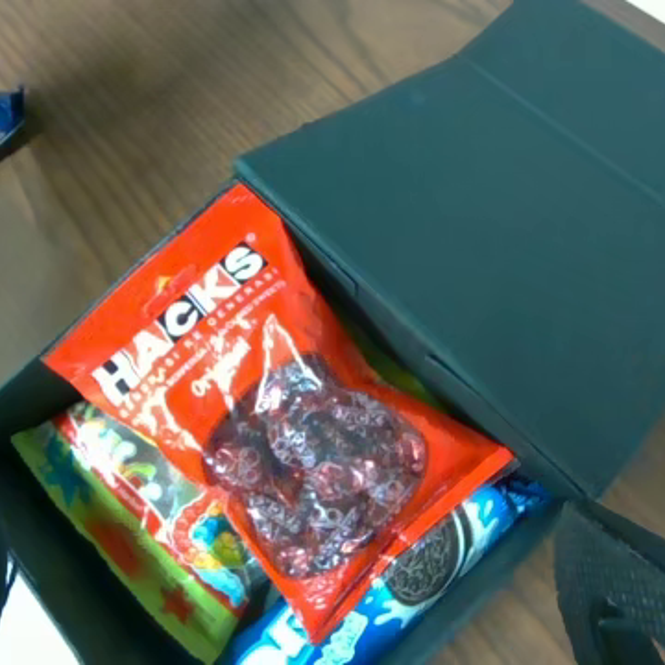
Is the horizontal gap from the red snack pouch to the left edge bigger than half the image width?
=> No
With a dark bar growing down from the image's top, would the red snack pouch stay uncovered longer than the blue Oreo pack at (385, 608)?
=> No
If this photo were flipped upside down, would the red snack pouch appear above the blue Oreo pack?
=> No
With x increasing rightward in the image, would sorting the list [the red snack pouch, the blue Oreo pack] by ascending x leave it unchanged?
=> Yes
